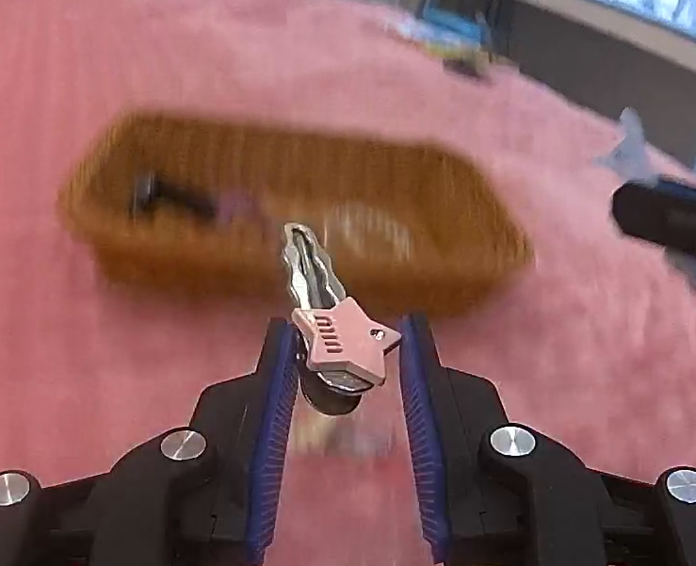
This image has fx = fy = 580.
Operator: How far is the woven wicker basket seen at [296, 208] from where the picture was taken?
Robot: approximately 45.3 cm
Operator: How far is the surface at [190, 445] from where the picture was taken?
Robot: approximately 8.1 cm
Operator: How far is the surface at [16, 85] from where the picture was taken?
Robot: approximately 57.0 cm
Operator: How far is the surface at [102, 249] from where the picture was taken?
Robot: approximately 30.9 cm
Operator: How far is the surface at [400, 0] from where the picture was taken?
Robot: approximately 217.3 cm
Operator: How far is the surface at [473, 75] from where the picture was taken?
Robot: approximately 97.1 cm
